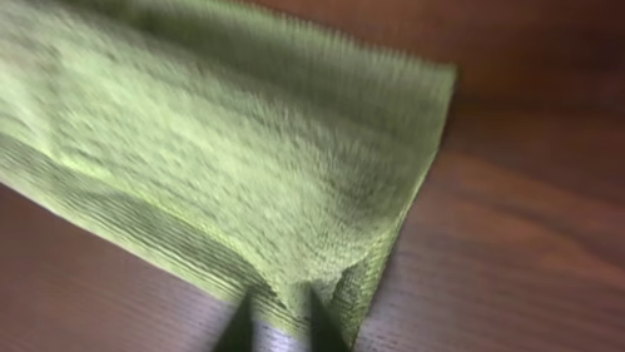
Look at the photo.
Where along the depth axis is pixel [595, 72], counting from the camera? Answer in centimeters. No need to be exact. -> 13 cm
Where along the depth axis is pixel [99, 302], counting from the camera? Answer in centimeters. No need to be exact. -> 22 cm
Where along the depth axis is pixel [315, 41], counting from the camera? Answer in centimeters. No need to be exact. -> 16 cm
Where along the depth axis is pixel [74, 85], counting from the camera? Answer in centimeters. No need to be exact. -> 19 cm
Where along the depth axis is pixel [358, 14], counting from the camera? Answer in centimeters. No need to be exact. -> 15 cm
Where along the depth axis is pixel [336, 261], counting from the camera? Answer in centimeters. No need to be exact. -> 17 cm
